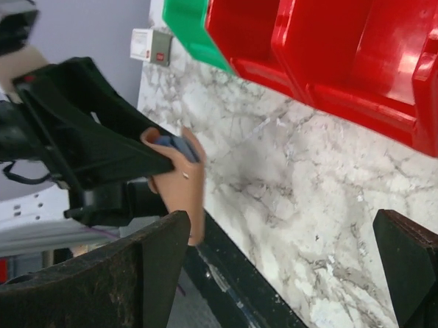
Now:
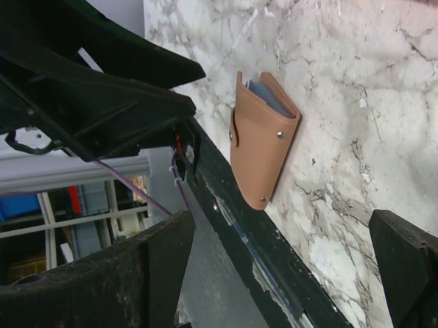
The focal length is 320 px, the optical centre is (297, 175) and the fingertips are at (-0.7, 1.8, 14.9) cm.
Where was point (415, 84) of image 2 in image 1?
[398, 191]
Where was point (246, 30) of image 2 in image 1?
[257, 131]
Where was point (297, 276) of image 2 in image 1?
out of view
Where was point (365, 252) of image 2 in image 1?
[362, 309]
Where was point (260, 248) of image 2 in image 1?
[256, 312]
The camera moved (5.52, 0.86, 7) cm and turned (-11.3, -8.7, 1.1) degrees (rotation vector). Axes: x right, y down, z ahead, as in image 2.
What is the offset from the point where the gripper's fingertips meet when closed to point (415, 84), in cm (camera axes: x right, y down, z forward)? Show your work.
In image 1: (398, 191)
Lens distortion: small
Corrected for the turn = (398, 191) rotated by (11.3, 8.7, -1.1) degrees = (456, 124)
Parallax in x = 456 - 415 = 41 px
Pixels from centre = 456 - 297 = 159 px
Depth = (focal length * move right - pixels from centre * move ahead) / parallax = (320 * 5.52 - 159 * 7) / 41 = (1766.4 - 1113) / 41 = 653.4 / 41 = 15.9 cm
Right of the camera = (x - centre x) * depth / focal length = (415 - 297) * 15.9 / 320 = 5.9 cm
Down from the camera = (y - centre y) * depth / focal length = (84 - 175) * 15.9 / 320 = -4.5 cm
Offset = (right, down, depth) - fingertips = (5.9, -4.5, 15.9) - (-0.7, 1.8, 14.9) = (6.6, -6.3, 1.0) cm
Would closing now pinch that exact spot? no
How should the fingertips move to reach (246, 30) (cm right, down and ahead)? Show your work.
In image 1: (257, 131)
Lens distortion: small
Corrected for the turn = (257, 131) rotated by (11.3, 8.7, -1.1) degrees = (304, 65)
Parallax in x = 304 - 246 = 58 px
Pixels from centre = 304 - 297 = 7 px
Depth = (focal length * move right - pixels from centre * move ahead) / parallax = (320 * 5.52 - 7 * 7) / 58 = (1766.4 - 49) / 58 = 1717.4 / 58 = 29.6 cm
Right of the camera ~ -4.8 cm
Down from the camera ~ -13.6 cm
Offset = (right, down, depth) - fingertips = (-4.8, -13.6, 29.6) - (-0.7, 1.8, 14.9) = (-4.1, -15.4, 14.7) cm
Would closing now pinch that exact spot? no
